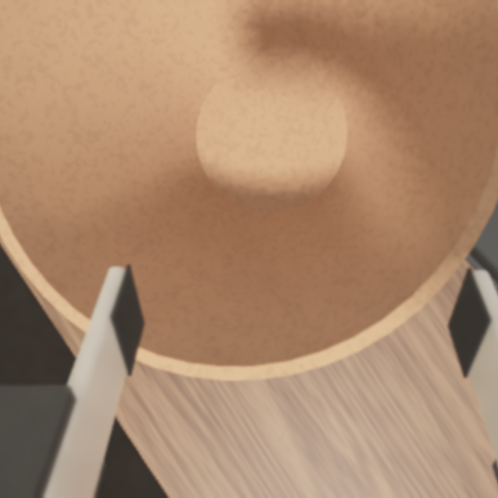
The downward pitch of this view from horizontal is 75 degrees.
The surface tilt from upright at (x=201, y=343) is 26 degrees.
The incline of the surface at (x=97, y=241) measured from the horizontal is 60 degrees.
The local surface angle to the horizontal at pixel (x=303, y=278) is 58 degrees.
